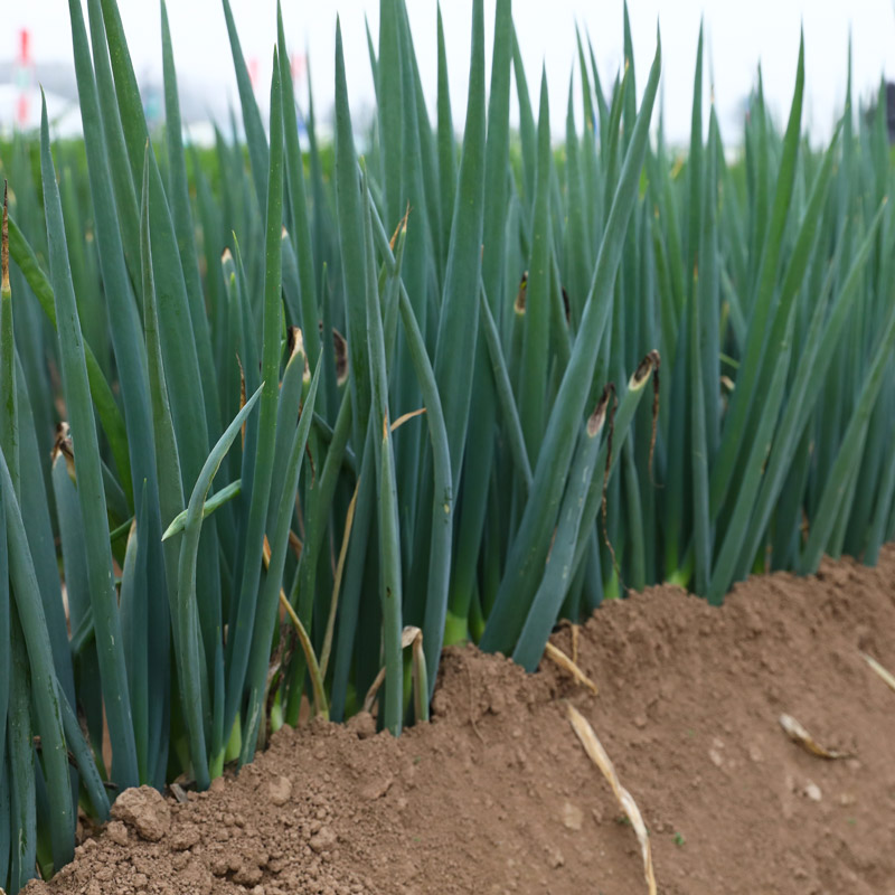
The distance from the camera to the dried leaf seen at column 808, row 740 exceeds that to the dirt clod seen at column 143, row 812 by 27 cm.
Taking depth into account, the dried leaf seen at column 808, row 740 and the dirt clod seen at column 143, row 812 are 59 cm apart.
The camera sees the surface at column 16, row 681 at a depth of 93 cm.
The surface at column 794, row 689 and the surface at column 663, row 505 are 21 cm apart.
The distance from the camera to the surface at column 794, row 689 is 129 cm.
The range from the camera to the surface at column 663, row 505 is 131 cm.
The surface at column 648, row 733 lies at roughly 120 cm from the camera.
